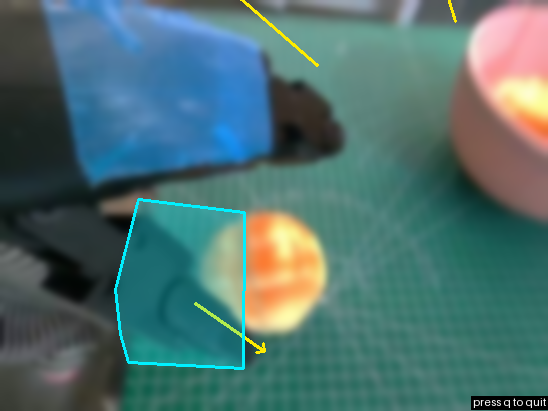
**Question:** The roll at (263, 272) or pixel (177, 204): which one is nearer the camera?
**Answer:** the roll at (263, 272)

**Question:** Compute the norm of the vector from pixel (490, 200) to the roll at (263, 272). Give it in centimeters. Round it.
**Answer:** 23 centimeters

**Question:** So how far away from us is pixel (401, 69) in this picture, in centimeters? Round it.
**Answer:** 38 centimeters

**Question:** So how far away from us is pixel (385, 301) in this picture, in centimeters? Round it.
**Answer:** 23 centimeters

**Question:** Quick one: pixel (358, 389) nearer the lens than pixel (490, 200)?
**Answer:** yes

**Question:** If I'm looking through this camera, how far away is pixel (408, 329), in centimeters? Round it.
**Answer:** 23 centimeters

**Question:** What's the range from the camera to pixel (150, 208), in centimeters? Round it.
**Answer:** 26 centimeters

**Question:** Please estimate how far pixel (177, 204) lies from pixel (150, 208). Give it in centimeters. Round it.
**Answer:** 2 centimeters

